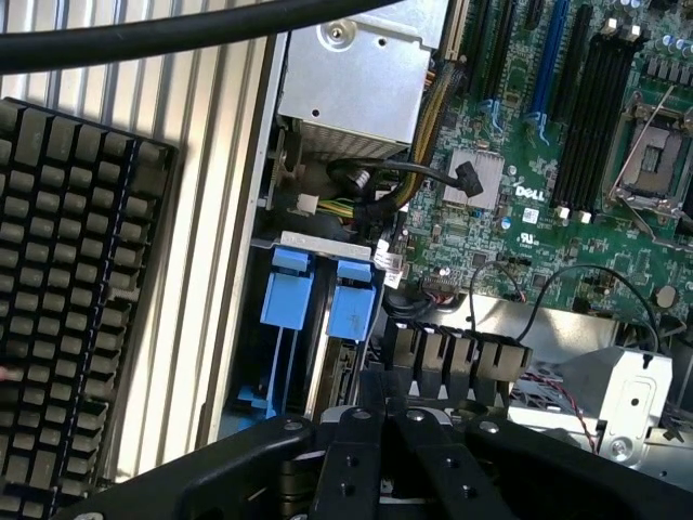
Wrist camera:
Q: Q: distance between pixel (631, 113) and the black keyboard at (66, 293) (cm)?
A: 48.0cm
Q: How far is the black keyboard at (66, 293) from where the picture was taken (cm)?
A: 32.0cm
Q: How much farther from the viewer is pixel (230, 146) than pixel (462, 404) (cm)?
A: 5.7cm
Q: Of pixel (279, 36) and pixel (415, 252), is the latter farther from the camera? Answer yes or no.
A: Yes
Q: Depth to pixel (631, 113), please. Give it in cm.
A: 35.8cm
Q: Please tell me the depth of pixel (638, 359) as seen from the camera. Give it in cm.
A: 30.1cm
